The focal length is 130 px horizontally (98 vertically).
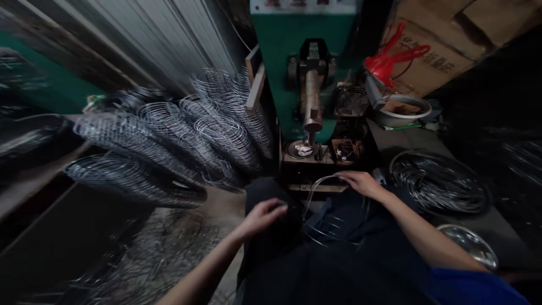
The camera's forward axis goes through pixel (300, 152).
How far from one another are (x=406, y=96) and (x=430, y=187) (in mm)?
733

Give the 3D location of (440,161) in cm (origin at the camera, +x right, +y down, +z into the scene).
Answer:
(69.8, 6.2, 66.1)

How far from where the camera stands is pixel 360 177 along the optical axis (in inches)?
14.47

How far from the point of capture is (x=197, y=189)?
3.407ft

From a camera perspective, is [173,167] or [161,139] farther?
[173,167]

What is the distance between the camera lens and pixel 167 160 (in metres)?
0.73

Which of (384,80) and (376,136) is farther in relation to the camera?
(376,136)

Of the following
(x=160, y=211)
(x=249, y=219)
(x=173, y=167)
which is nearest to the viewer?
(x=249, y=219)

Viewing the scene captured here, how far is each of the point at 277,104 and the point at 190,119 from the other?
0.41m

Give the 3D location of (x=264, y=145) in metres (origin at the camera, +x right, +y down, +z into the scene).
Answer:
(-0.243, -0.059, 0.899)

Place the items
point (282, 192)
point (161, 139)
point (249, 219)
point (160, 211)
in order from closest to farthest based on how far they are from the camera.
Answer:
point (249, 219) < point (282, 192) < point (161, 139) < point (160, 211)

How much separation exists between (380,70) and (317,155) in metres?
0.64

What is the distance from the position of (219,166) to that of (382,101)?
92.4 cm

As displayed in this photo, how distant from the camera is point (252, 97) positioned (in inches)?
16.23

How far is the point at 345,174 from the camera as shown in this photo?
38.5cm

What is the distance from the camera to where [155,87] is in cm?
114.2

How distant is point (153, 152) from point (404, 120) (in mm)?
1412

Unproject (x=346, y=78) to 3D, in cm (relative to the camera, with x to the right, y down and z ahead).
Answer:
(17.6, -37.5, 51.2)

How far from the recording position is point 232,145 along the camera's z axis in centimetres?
61.9

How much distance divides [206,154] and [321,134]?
74.2 centimetres

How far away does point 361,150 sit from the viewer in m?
0.89

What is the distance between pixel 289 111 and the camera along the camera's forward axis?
679mm
